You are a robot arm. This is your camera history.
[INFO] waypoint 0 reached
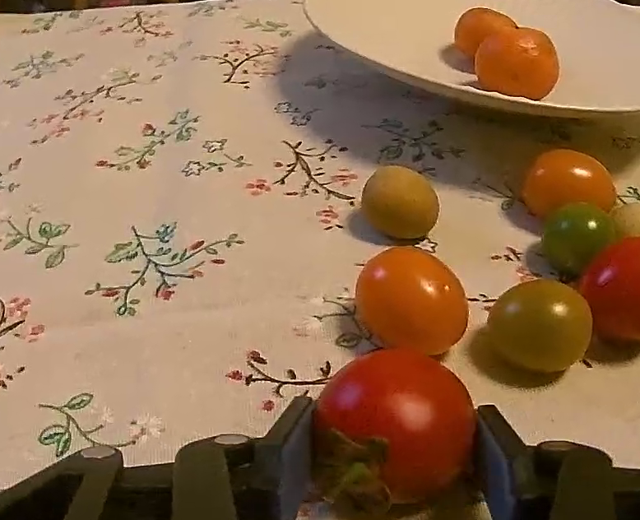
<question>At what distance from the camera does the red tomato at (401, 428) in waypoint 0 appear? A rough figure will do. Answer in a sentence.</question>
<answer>From the lens, the red tomato at (401, 428) in waypoint 0 is about 5 inches away.</answer>
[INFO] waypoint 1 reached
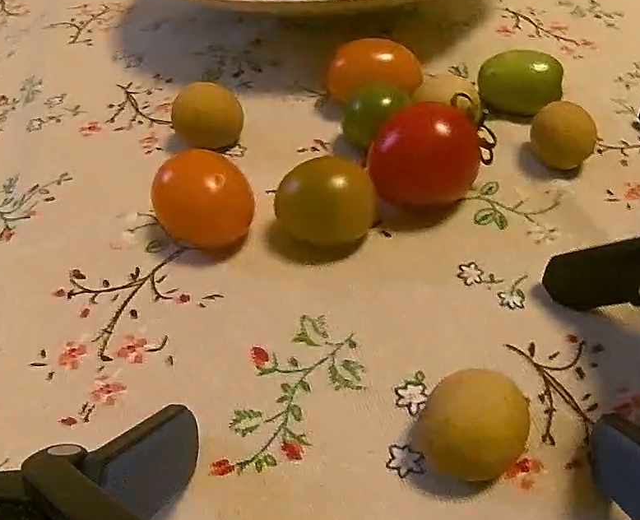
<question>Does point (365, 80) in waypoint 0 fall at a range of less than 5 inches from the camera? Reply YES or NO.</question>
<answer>NO</answer>
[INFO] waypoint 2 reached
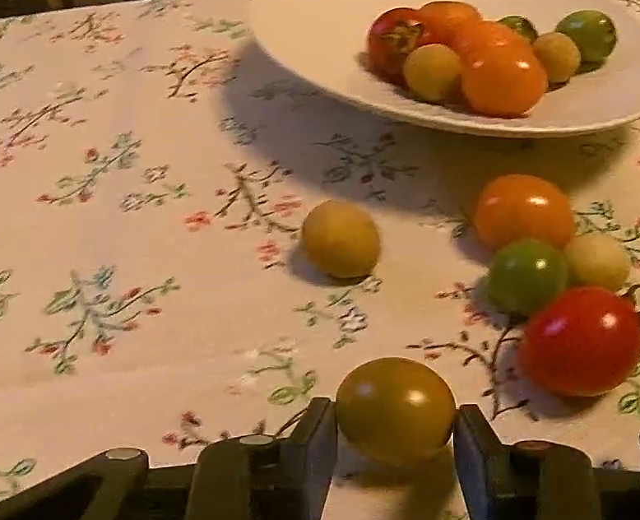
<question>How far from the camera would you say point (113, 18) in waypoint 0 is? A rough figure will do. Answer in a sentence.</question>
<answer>Seen from the camera, point (113, 18) in waypoint 0 lies at a depth of 15 inches.</answer>
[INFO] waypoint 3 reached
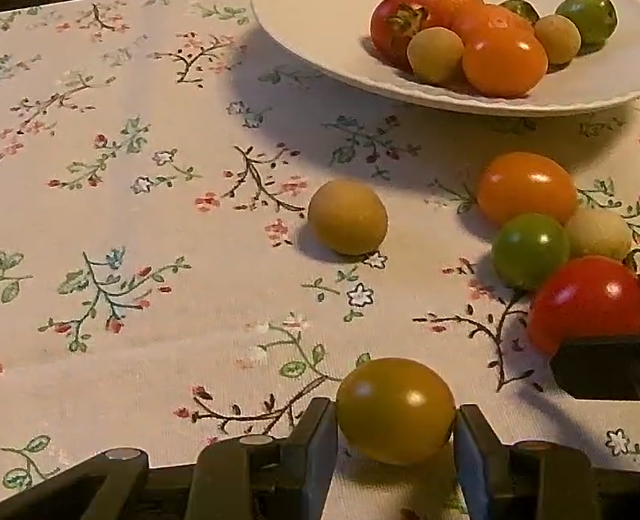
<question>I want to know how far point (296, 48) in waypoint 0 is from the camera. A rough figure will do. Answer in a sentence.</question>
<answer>The range from the camera to point (296, 48) in waypoint 0 is 14 inches.</answer>
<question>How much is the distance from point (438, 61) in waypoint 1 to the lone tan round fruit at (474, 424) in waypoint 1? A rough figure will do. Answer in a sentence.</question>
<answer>In the real scene, point (438, 61) in waypoint 1 and the lone tan round fruit at (474, 424) in waypoint 1 are separated by 8 inches, point to point.</answer>
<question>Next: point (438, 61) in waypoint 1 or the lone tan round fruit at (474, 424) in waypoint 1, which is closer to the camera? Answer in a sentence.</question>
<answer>Of point (438, 61) in waypoint 1 and the lone tan round fruit at (474, 424) in waypoint 1, the lower depth value goes to the lone tan round fruit at (474, 424) in waypoint 1.</answer>
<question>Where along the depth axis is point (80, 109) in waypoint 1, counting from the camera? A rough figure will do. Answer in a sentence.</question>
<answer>Measured from the camera, point (80, 109) in waypoint 1 is 10 inches away.</answer>
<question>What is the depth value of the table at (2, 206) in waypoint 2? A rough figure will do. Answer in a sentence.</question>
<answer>Looking through the camera, the table at (2, 206) in waypoint 2 is about 10 inches away.</answer>
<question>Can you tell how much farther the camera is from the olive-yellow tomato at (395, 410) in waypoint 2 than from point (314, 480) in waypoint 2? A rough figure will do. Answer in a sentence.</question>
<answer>The depth gap between point (314, 480) in waypoint 2 and the farther olive-yellow tomato at (395, 410) in waypoint 2 is 1 inch.</answer>
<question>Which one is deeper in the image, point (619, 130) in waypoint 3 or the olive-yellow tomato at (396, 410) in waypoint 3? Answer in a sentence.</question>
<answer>Between the olive-yellow tomato at (396, 410) in waypoint 3 and point (619, 130) in waypoint 3, the one lying at greater depth is point (619, 130) in waypoint 3.</answer>
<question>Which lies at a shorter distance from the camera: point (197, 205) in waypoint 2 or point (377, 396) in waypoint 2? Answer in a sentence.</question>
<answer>Of point (197, 205) in waypoint 2 and point (377, 396) in waypoint 2, the one in front from the camera's view is point (377, 396) in waypoint 2.</answer>
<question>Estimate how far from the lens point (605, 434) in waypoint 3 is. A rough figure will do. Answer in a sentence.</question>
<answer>The z-distance from the camera to point (605, 434) in waypoint 3 is 7 inches.</answer>
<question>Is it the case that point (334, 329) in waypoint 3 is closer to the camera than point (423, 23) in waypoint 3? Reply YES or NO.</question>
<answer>YES</answer>
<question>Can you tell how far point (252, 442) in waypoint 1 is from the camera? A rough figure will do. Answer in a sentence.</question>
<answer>Along the camera's viewing axis, point (252, 442) in waypoint 1 is 6 inches out.</answer>
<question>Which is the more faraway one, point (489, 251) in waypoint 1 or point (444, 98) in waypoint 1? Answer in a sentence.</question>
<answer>Of the two, point (489, 251) in waypoint 1 and point (444, 98) in waypoint 1, the farther is point (444, 98) in waypoint 1.</answer>
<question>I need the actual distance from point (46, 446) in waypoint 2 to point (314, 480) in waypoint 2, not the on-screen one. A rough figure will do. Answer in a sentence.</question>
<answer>The distance of point (46, 446) in waypoint 2 from point (314, 480) in waypoint 2 is about 4 inches.</answer>
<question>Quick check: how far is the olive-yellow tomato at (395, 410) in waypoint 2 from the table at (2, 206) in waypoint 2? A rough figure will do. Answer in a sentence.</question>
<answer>The actual distance between the olive-yellow tomato at (395, 410) in waypoint 2 and the table at (2, 206) in waypoint 2 is close to 8 inches.</answer>
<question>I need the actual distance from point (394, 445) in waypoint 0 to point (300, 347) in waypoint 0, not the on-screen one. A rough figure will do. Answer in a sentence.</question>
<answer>The segment joining point (394, 445) in waypoint 0 and point (300, 347) in waypoint 0 has a length of 3 inches.</answer>
